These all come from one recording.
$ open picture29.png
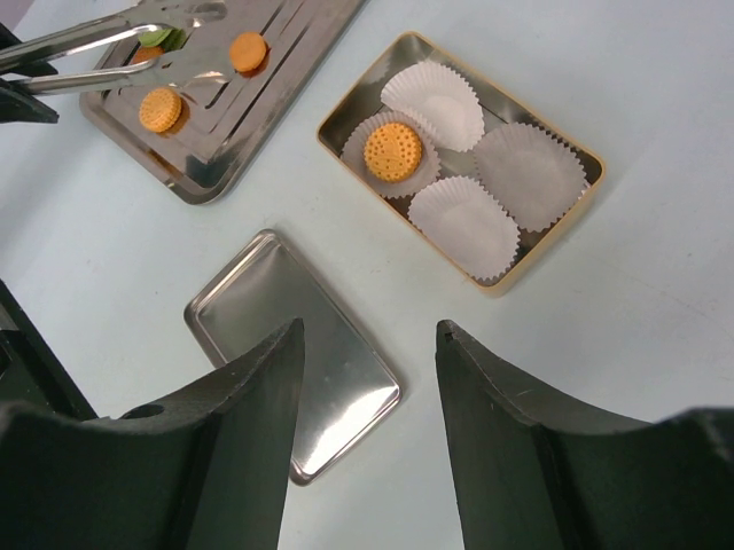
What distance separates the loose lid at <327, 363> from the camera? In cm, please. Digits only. 37
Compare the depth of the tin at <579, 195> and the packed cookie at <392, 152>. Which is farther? packed cookie
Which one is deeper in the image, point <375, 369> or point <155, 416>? point <375, 369>
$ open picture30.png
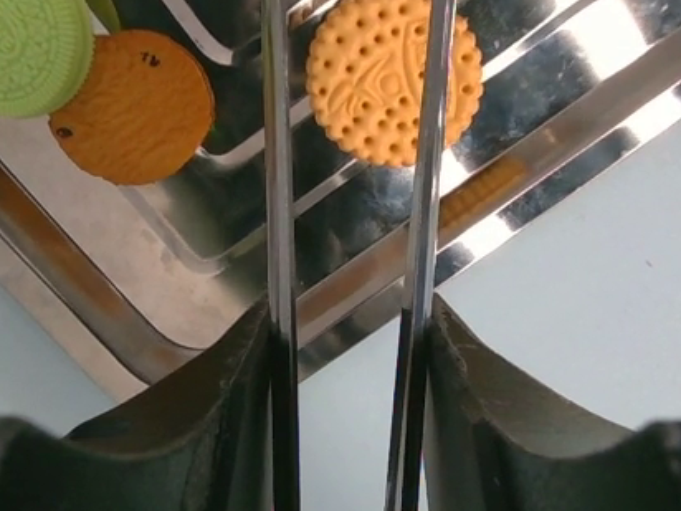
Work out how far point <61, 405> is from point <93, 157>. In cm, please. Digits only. 8
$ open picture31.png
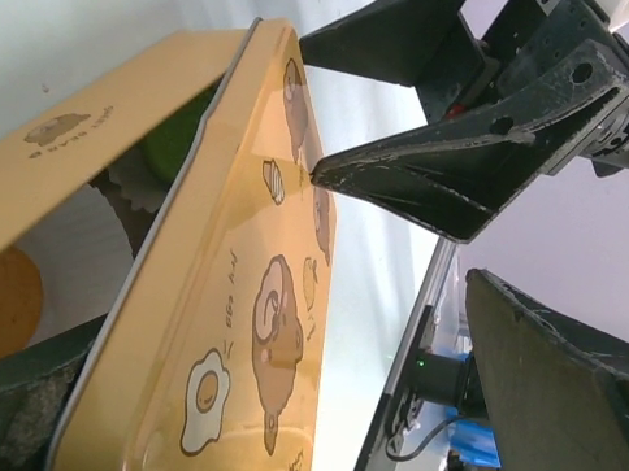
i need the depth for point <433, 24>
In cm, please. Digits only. 27
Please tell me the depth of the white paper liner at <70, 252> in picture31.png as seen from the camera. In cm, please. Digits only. 17
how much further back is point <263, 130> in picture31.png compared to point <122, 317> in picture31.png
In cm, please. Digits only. 6
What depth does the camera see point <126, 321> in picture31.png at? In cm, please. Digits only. 9
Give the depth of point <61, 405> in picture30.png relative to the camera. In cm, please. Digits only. 21
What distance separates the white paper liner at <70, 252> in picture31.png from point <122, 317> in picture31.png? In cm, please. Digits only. 9
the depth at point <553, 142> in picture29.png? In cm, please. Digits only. 31
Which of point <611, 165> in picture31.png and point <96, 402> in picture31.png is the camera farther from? point <611, 165> in picture31.png
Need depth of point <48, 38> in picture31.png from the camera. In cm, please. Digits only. 16
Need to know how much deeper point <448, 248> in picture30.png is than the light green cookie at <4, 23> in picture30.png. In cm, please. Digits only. 3
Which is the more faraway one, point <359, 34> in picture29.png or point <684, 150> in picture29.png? point <359, 34> in picture29.png
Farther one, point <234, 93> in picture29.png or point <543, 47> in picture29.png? point <234, 93> in picture29.png
